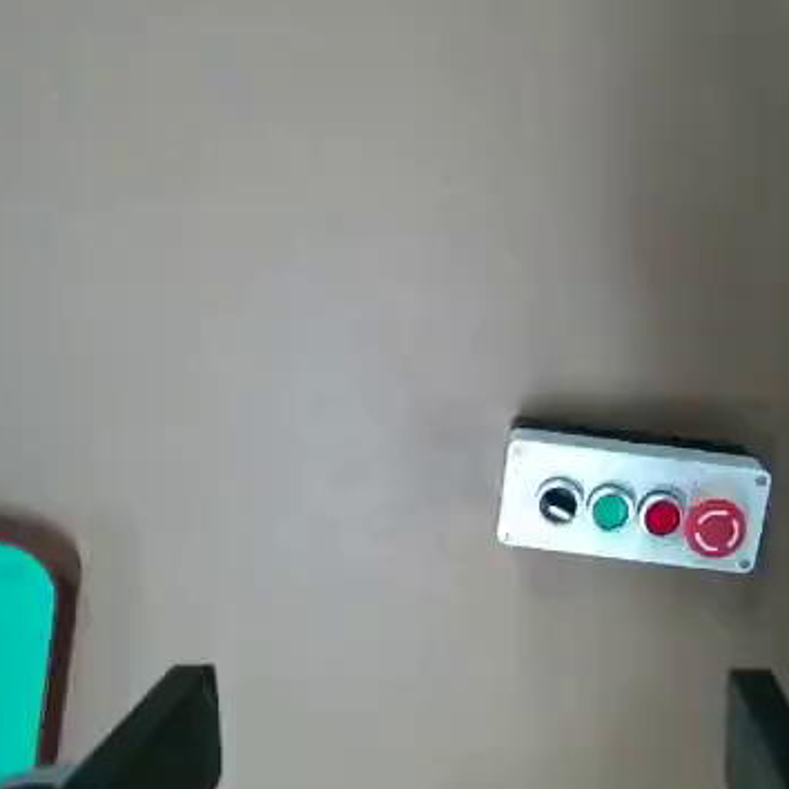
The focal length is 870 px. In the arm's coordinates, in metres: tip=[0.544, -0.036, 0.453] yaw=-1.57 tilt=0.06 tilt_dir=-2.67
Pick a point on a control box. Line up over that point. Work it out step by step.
Control box: pixel (589, 495)
Spot straight below the gripper: (506, 357)
Gap right in the image ≈ 0.053 m
Gap up in the image ≈ -0.080 m
Image right, in the arm's axes = (cos(yaw), sin(yaw)) = (cos(-1.57), sin(-1.57)) = (0.001, -1.000)
Image up, in the arm's axes = (-sin(yaw), cos(yaw)) = (1.000, 0.001)
Move = gap right * image right + gap up * image up = 0.053 * (0.001, -1.000) + (-0.080) * (1.000, 0.001) = (-0.080, -0.053) m
New position = tip + move = (0.544, -0.036) + (-0.080, -0.053) = (0.464, -0.089) m
Length of the move = sqrt((-0.080)^2 + (-0.053)^2) = 0.096 m
Already lined up (within 0.02 m)? 0.096 >= 0.02, so no
